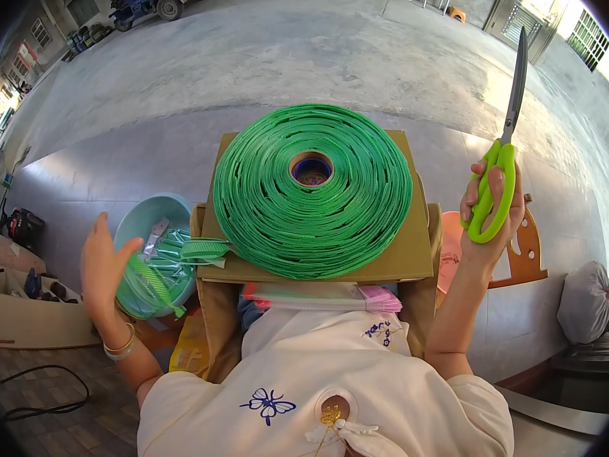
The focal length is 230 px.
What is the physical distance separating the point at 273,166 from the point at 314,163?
0.265 feet

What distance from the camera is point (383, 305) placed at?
1.215 feet

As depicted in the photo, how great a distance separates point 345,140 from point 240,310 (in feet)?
1.336

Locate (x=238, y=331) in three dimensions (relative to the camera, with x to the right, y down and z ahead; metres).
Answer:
(-0.132, 0.206, 0.424)

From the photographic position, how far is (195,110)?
3.930 feet

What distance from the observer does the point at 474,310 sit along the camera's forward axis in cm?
23.0

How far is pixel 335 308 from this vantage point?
367mm

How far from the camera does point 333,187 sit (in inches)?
15.60

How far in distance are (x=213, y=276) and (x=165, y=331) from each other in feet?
0.837

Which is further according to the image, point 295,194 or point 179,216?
point 179,216

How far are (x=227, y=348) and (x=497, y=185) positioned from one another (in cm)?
47.6

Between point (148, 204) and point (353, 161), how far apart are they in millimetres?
597

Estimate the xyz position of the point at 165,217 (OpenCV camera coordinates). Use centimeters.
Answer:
(-44.0, -3.5, 64.7)

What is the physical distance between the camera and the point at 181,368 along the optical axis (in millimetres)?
532

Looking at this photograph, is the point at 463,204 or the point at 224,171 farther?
the point at 224,171

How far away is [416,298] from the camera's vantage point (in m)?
0.439

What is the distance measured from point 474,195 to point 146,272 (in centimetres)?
49.2

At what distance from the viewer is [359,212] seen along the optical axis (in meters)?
0.381

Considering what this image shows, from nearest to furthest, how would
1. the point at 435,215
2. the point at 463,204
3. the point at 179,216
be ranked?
the point at 463,204, the point at 435,215, the point at 179,216

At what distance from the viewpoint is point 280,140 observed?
0.436 meters

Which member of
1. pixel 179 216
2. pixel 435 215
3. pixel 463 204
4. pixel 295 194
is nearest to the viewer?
pixel 463 204

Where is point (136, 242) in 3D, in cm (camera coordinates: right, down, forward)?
(-22.8, 1.9, 25.8)
